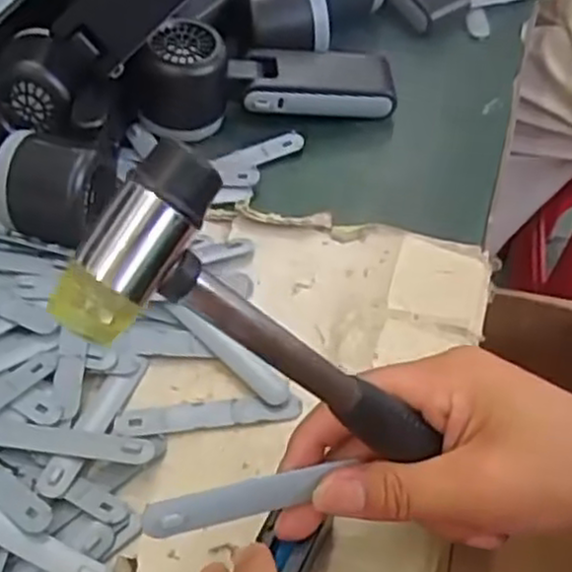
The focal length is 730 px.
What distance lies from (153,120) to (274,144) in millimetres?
80

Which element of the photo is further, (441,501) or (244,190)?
(244,190)

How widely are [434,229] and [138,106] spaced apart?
206 mm

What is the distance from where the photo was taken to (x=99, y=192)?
0.436m

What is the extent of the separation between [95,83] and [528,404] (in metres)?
0.334

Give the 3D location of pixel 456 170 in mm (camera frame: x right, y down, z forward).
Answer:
(108, -71, 494)

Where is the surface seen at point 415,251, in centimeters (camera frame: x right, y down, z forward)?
(7.5, -1.8, 44.2)

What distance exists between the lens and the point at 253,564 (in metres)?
0.267

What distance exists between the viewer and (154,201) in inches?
7.97

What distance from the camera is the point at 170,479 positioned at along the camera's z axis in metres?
0.358

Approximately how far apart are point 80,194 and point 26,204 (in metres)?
0.034

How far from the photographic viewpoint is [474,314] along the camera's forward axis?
41.4 cm

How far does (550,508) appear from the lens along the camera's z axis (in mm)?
272

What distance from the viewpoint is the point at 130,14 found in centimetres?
45.2

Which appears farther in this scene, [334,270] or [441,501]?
[334,270]

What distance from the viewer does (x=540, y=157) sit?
0.935 metres

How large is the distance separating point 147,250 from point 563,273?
0.922m

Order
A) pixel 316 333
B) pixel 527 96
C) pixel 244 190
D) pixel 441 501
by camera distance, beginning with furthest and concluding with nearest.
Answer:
1. pixel 527 96
2. pixel 244 190
3. pixel 316 333
4. pixel 441 501

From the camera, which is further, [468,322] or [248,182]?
[248,182]

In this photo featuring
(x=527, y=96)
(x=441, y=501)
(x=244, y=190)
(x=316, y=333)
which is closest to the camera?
(x=441, y=501)

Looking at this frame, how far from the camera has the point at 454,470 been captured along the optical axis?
0.903ft

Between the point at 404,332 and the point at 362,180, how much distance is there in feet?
0.404

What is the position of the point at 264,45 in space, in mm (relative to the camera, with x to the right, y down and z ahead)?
(-15, -153, 513)
